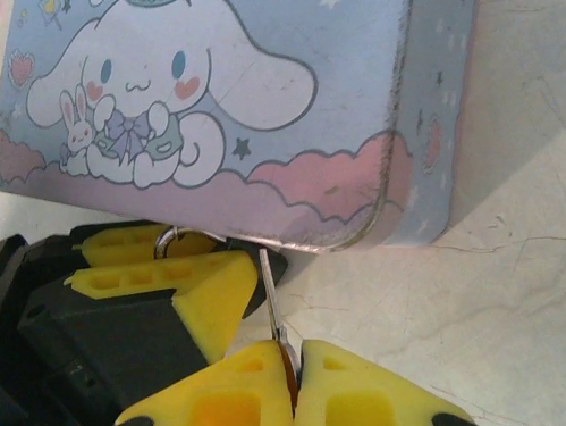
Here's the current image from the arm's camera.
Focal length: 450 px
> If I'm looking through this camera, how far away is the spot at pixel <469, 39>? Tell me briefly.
In camera coordinates, the spot at pixel <469, 39> has a depth of 14.9 cm.
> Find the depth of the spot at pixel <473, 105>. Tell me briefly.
The estimated depth of the spot at pixel <473, 105> from the camera is 15.4 cm.
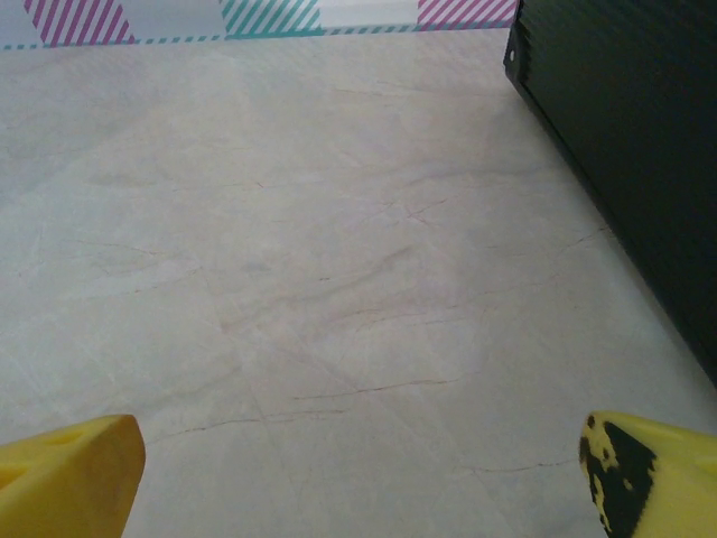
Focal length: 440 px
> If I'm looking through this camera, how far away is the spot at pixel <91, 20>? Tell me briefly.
In camera coordinates, the spot at pixel <91, 20> has a depth of 39.6 cm.
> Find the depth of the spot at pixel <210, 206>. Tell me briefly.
The estimated depth of the spot at pixel <210, 206> from the camera is 24.0 cm.
